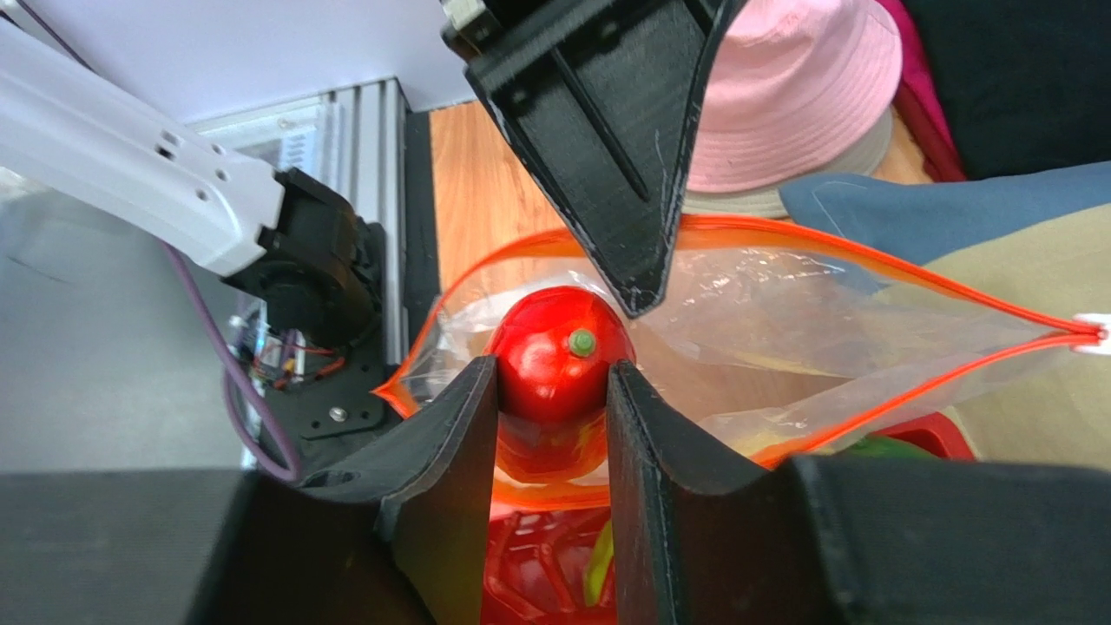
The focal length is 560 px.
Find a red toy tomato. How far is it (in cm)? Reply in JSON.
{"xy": [561, 350], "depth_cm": 14.0}
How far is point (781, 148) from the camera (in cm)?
44.2
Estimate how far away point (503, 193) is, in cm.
53.4
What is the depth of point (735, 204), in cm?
47.3
